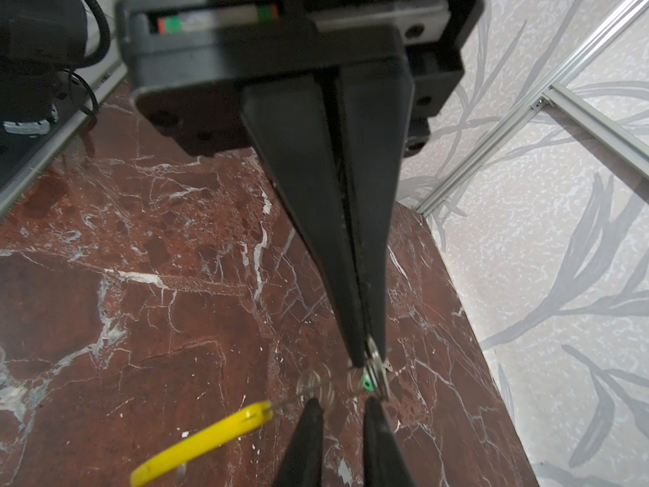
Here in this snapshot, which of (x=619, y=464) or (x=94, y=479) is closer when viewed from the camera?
(x=94, y=479)

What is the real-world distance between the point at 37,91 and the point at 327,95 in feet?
1.158

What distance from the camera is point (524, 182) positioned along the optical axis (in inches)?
25.45

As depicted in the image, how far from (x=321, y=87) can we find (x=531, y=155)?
752 millimetres

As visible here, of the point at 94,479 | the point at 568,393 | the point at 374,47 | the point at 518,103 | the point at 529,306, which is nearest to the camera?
the point at 374,47

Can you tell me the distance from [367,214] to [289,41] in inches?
1.85

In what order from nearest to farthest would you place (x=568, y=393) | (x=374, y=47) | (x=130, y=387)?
1. (x=374, y=47)
2. (x=130, y=387)
3. (x=568, y=393)

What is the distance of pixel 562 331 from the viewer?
1.674ft

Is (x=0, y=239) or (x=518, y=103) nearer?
(x=0, y=239)

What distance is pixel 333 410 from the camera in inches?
13.00

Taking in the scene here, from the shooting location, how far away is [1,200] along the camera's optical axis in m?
0.274

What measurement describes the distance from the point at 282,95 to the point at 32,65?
32.7cm

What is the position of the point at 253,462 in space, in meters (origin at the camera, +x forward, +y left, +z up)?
(0.262, 0.060, -0.177)

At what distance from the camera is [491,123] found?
0.713m

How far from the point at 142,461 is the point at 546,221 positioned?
2.350 ft

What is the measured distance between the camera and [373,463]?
6.7 cm

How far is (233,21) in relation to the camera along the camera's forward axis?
0.254ft

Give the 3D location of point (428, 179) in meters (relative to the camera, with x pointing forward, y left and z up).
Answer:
(0.817, -0.293, 0.167)

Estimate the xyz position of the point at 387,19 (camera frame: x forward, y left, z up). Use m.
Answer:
(0.081, -0.018, 0.058)

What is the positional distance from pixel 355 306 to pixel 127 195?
354 millimetres

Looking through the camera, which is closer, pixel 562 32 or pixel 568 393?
pixel 568 393

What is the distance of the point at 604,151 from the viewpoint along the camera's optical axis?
529 millimetres

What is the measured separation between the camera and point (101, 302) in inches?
10.68
